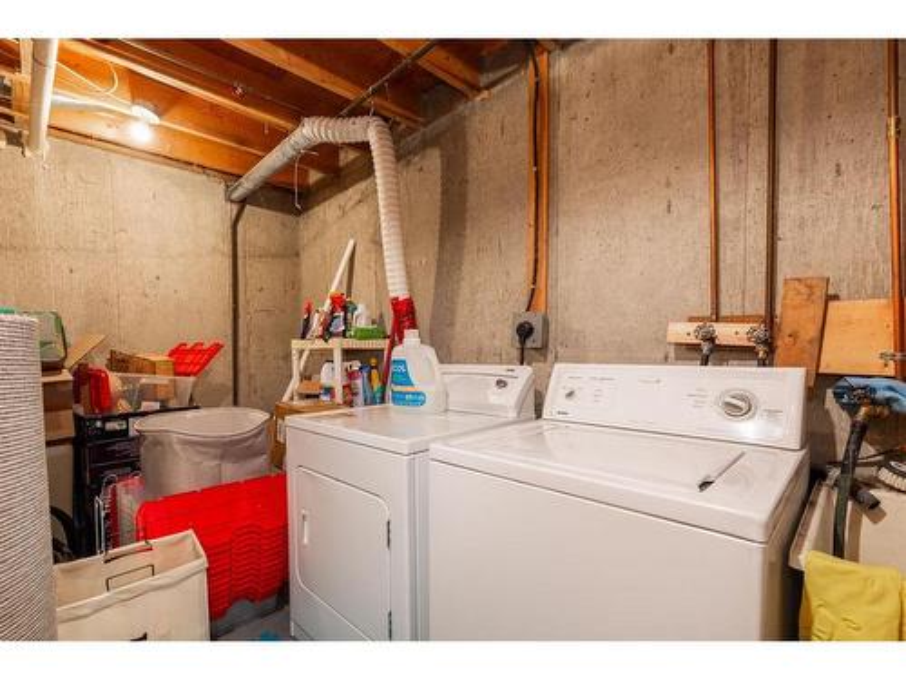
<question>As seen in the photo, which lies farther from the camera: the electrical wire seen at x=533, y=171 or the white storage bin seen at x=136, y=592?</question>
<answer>the electrical wire</answer>
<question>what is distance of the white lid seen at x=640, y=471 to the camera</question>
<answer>0.96 meters</answer>
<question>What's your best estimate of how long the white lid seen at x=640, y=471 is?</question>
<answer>0.66 meters</answer>
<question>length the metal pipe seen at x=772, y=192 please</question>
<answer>0.77 meters</answer>
